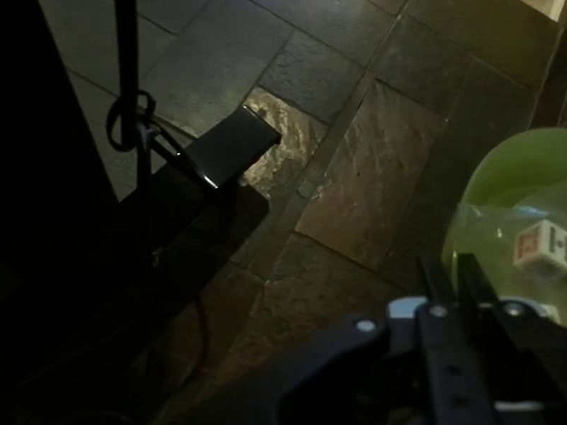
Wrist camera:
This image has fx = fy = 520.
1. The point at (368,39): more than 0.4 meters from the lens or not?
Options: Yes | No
Yes
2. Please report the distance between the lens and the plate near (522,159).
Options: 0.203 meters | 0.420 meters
0.203 meters
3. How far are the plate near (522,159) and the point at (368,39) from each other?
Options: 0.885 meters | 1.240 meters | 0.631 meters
0.885 meters
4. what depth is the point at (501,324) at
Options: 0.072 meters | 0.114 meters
0.114 meters
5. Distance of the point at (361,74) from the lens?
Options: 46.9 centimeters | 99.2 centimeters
99.2 centimeters
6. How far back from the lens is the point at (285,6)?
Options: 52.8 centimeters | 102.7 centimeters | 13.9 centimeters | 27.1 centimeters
102.7 centimeters
